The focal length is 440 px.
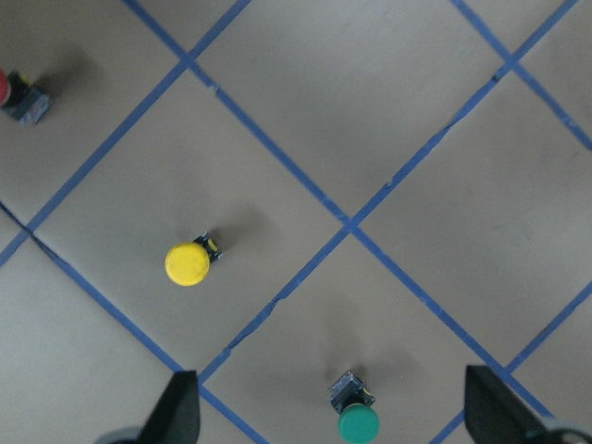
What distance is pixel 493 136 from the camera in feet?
1.518

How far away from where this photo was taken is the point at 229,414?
0.475 meters

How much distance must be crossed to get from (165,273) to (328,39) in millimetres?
298

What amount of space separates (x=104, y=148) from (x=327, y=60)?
0.247 m

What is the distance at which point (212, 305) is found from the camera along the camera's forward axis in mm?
468

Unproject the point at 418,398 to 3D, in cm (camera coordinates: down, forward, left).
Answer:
(19.3, 47.9, -13.4)

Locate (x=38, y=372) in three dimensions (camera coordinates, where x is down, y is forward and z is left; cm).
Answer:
(16.1, 46.8, 27.6)

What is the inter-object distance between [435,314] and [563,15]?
343 mm

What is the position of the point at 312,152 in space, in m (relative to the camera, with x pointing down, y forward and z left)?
(-0.073, 0.460, -0.018)

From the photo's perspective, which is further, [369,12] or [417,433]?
[417,433]

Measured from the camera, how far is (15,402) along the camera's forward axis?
46.9cm

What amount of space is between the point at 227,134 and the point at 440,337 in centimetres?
31.5

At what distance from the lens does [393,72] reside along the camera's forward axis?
45.6 centimetres

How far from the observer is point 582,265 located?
474 mm

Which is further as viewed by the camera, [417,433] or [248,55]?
[417,433]

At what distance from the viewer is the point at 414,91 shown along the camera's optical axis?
1.501 feet

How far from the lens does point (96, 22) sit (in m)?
0.445

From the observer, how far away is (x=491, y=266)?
47.2cm

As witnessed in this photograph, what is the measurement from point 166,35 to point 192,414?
41.1 centimetres

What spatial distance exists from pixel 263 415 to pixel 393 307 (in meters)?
0.185
